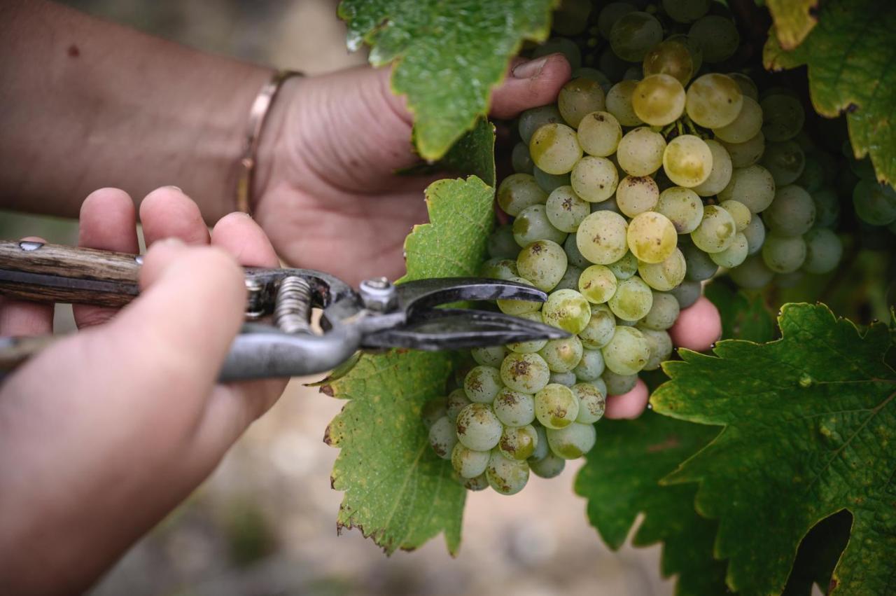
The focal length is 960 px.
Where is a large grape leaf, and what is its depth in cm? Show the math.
Pixel: (408, 381)
Edges: (375, 538), (479, 127)
Size in the image = √((479 − 375)² + (538 − 127)²) = 424 px
Actual size ≈ 10.9 cm
Distance = focal length × actual size ÷ size in the image = 960 × 10.9 ÷ 424 = 24.7 cm
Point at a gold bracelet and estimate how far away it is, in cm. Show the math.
Pixel: (255, 136)
Edges: (236, 208), (278, 72)
Size in the image = √((278 − 236)² + (208 − 72)²) = 142 px
Actual size ≈ 5.4 cm
Distance = focal length × actual size ÷ size in the image = 960 × 5.4 ÷ 142 = 36.5 cm
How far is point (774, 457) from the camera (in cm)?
23.9
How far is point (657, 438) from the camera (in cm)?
28.3
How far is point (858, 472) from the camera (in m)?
0.238
